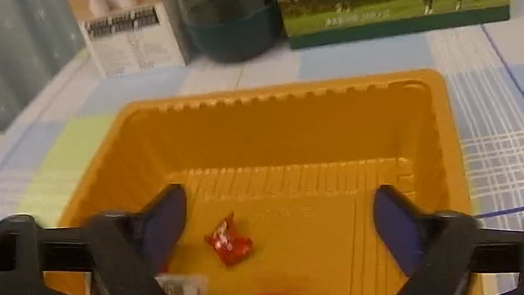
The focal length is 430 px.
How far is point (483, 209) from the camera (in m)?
0.277
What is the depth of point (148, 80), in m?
0.549
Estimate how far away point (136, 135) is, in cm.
36.3
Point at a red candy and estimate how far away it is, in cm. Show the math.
Pixel: (229, 241)
Edge pixels: (216, 225), (243, 260)
Size in the image = √((243 - 216)² + (260 - 225)²) = 44 px
True size ≈ 3.1 cm
Depth = focal length · true size / size in the image = 430 · 3.1 / 44 = 30.3 cm
